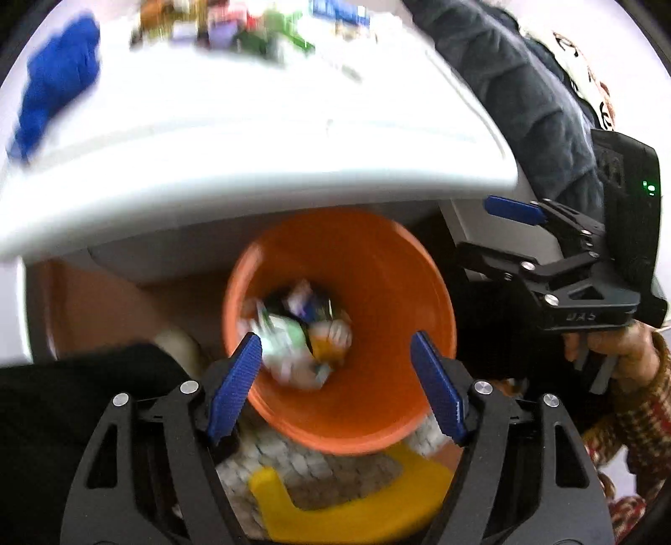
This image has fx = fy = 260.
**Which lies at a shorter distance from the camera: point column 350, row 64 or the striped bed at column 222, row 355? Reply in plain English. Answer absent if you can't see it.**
absent

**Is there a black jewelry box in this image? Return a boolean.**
False

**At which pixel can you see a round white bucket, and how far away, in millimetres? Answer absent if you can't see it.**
absent

**Could you tell me how far apart point column 340, row 286 and point column 216, row 342 really are? Reply in plain English.**
The distance of point column 340, row 286 from point column 216, row 342 is about 259 millimetres.

